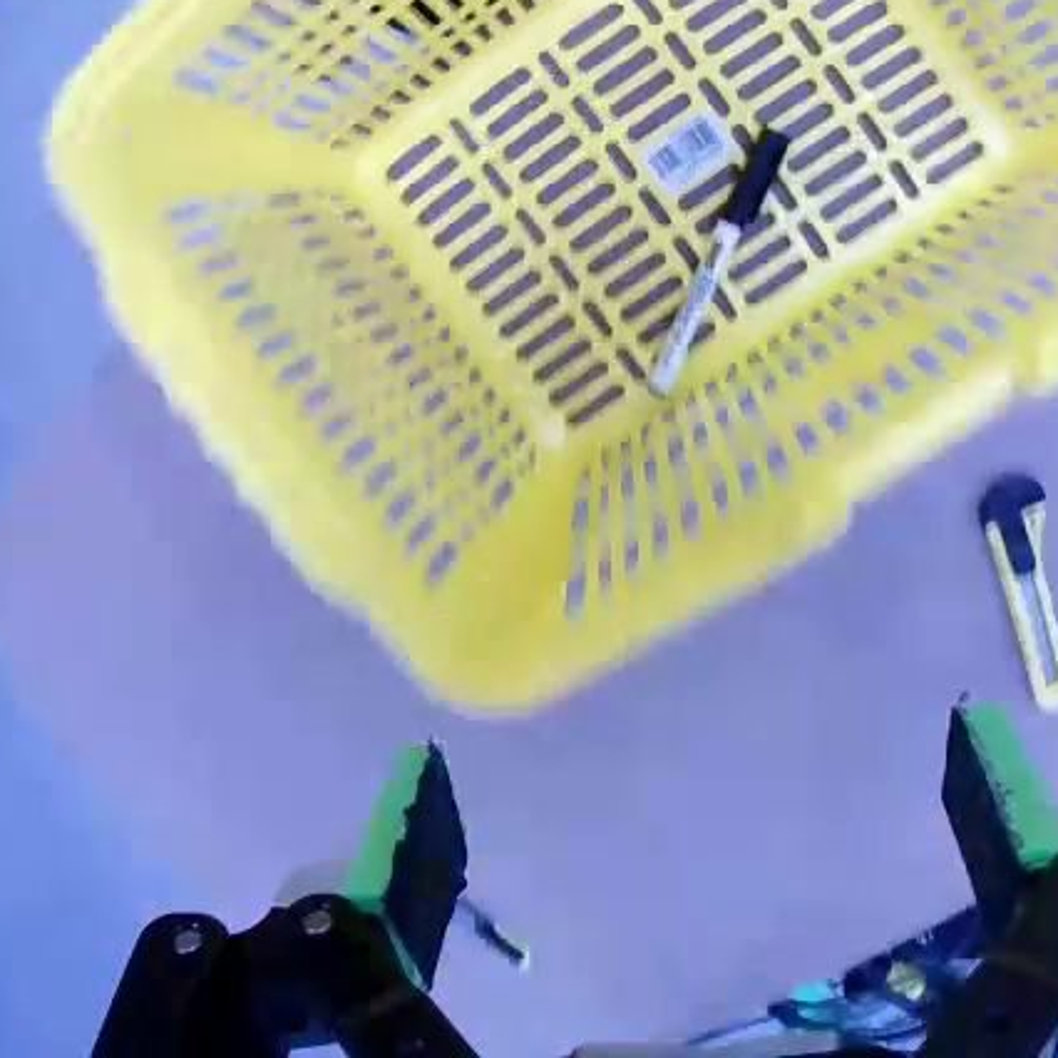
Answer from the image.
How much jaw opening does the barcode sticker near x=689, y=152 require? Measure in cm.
2.8 centimeters
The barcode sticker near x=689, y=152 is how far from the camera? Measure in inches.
Close to 15.8 inches.
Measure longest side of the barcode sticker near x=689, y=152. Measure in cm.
4.0 centimeters, roughly.
